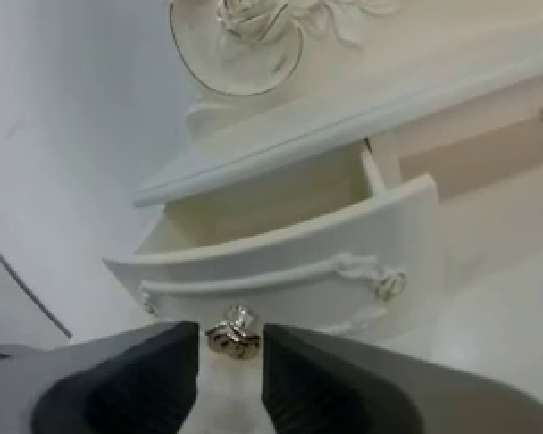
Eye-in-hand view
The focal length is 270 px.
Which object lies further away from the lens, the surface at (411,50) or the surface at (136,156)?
the surface at (136,156)

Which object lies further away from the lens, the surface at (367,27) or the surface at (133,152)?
the surface at (133,152)

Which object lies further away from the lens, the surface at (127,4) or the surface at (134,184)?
the surface at (134,184)

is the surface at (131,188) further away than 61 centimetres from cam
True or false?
false

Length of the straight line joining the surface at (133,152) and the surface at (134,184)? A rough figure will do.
approx. 5 centimetres

